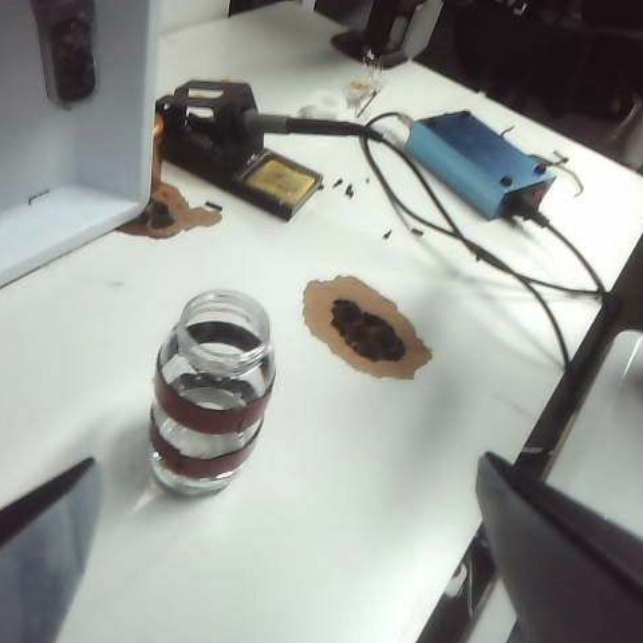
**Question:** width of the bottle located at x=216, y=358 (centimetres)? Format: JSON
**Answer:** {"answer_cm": 5.5}

